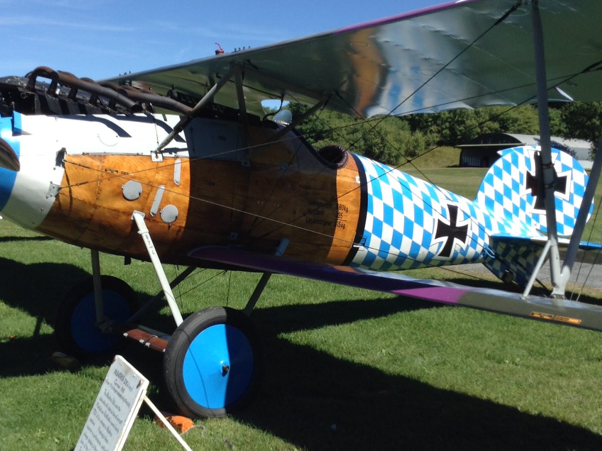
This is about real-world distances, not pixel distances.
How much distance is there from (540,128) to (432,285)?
127 centimetres

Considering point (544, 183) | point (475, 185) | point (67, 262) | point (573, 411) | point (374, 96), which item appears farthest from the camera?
point (475, 185)

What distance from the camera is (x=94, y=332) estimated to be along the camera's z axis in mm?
6029

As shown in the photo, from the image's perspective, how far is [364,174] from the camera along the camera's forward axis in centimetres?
644

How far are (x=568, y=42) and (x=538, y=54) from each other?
0.75 meters

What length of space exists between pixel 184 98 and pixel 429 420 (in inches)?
146

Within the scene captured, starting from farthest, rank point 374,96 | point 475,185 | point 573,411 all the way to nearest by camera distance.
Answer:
point 475,185, point 374,96, point 573,411

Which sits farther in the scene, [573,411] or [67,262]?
[67,262]

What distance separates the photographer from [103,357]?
6019mm

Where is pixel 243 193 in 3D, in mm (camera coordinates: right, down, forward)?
(-492, -276, 5406)

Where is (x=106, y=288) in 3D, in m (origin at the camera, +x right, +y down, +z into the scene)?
(-1.93, 0.62, 6.23)

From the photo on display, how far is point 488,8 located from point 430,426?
2846mm

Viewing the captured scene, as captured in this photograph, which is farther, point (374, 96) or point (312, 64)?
point (374, 96)

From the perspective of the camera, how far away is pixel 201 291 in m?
8.80

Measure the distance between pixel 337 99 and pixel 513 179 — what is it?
3.72 meters

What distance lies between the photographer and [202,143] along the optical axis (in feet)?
17.1

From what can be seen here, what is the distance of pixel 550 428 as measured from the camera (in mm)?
4657

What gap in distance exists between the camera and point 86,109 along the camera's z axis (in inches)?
201

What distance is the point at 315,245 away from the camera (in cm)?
600

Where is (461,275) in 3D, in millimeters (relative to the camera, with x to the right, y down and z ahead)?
(2831, 885, 11438)

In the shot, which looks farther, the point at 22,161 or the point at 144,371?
the point at 144,371

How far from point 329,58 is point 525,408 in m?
3.11

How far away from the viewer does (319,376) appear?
563cm
